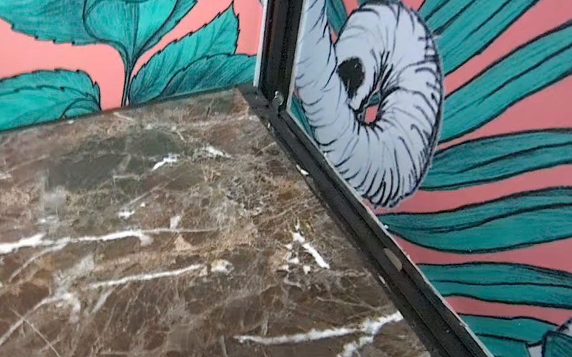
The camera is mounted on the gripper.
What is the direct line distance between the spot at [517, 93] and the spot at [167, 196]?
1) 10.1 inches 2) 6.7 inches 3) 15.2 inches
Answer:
1
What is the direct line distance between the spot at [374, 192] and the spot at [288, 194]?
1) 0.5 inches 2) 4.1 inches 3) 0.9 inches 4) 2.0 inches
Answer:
2
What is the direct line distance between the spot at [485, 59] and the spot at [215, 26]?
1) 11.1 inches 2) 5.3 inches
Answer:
1
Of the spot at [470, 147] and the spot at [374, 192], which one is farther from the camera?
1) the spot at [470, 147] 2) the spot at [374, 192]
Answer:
2
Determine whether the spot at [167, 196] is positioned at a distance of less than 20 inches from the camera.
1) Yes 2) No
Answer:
1
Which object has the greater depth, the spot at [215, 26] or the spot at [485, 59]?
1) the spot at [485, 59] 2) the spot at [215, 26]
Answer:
2
